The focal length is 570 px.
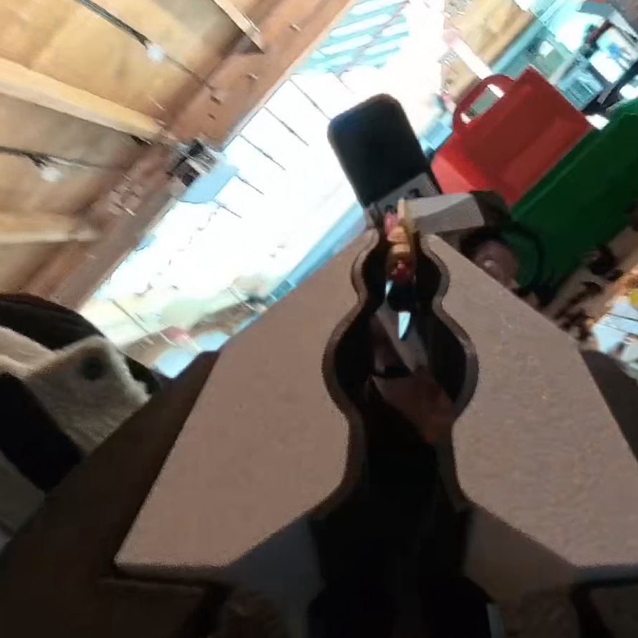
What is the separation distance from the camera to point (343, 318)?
0.104m

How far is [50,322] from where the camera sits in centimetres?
42.6

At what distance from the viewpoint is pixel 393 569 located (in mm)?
359

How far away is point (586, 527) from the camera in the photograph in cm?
6.4

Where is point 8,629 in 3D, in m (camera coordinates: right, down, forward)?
(-0.030, 0.031, 0.065)

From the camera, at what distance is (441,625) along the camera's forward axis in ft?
0.935

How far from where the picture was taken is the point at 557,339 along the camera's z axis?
0.092 m

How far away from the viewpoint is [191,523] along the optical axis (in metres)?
0.072

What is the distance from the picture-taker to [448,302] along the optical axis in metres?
0.105

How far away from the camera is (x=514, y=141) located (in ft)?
3.859
